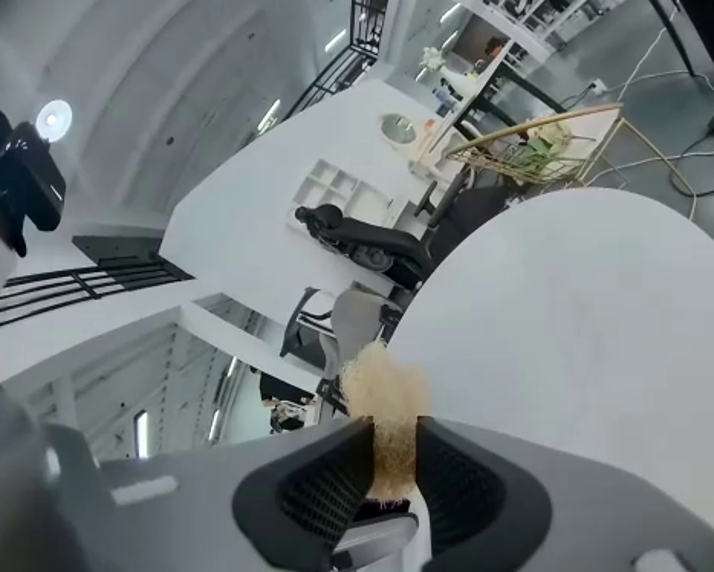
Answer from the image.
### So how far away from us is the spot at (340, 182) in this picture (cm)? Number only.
278.7

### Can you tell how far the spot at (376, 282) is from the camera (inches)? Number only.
114.5

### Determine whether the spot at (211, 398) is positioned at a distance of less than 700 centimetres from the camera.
Yes.

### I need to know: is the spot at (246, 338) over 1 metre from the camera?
Yes.

